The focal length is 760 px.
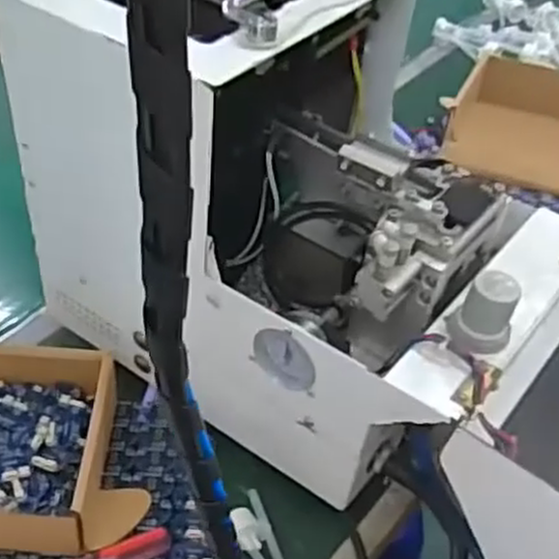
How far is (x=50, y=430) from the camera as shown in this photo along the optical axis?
507mm

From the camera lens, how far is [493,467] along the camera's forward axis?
1.342ft

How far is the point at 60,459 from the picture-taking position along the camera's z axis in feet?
1.608

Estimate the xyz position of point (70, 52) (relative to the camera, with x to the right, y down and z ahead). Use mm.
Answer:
(-123, -129, 463)

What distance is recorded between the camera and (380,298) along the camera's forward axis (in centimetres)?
43.8

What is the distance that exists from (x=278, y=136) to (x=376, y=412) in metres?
0.189

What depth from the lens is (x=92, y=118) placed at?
1.568ft

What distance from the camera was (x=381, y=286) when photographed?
433 mm

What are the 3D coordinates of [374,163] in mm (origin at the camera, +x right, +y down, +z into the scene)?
(55, -64, 469)

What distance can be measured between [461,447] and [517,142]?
1.554 ft

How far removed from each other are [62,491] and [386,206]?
27.2cm

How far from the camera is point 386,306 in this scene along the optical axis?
1.445 ft

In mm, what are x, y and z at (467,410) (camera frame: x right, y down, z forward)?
(101, 72, 413)

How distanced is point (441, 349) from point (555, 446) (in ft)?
0.482

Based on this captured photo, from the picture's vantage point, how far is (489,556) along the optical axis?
0.439m

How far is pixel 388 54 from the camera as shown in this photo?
0.559 m

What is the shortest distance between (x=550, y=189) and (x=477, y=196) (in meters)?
0.313
